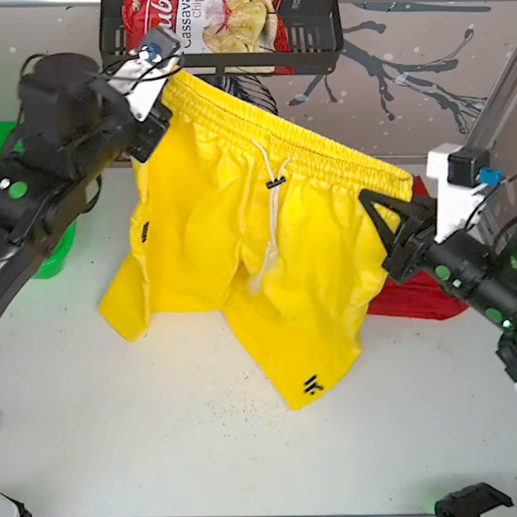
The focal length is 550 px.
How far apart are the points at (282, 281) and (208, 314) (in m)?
0.216
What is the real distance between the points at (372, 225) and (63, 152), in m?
0.356
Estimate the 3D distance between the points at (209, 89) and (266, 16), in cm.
31.8
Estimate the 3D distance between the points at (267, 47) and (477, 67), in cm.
49.1
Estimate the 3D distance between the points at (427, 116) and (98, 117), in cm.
93.4
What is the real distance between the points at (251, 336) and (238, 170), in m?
0.376
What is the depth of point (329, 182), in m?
0.645
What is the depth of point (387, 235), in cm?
60.7
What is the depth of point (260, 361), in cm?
92.9
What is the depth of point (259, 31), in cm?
89.1
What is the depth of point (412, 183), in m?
0.574
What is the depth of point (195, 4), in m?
0.883
